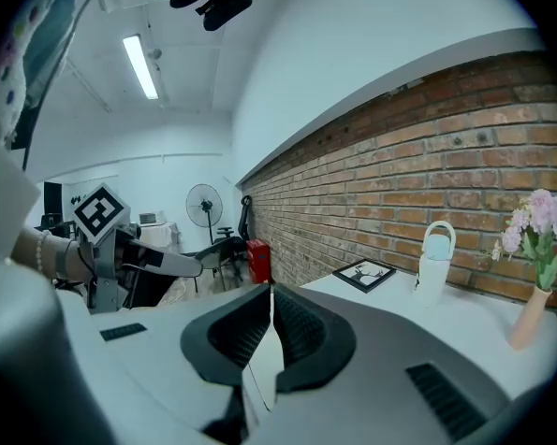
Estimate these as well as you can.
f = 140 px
### Let me know how far beyond point (324, 243) point (170, 243) sits along the viewing direction. Answer in cm. Number only.
119

### i need the depth for point (286, 281)
Answer in cm. Number only.
136

### Who's farther from the camera here, point (338, 262) or point (210, 105)?
point (210, 105)

### Distance, point (170, 243) to point (324, 243)? Answer in cm. Number only.
241

### What is the direct line distance between point (210, 105) and point (254, 221)? Answer in cm. Number only.
270

### Guess how far point (254, 221) is from the lens. Answer in cm. Number only.
220

### depth from camera for point (191, 105)
Answer in cm. Number only.
212

